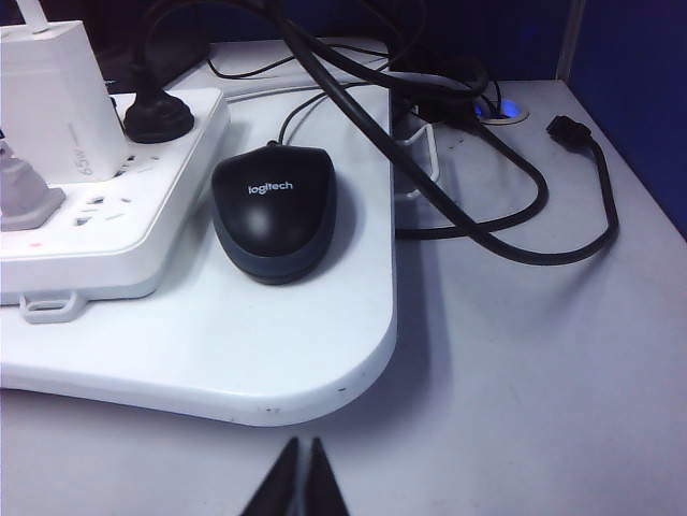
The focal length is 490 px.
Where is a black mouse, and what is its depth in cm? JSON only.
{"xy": [273, 210], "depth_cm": 21.1}
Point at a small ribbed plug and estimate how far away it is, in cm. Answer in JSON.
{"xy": [24, 194], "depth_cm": 20.8}
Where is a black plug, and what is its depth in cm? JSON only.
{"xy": [159, 115], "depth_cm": 26.9}
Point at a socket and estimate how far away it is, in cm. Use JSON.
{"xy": [161, 232], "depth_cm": 21.6}
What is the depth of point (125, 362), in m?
0.19
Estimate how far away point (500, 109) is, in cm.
50.5
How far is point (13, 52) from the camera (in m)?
0.20
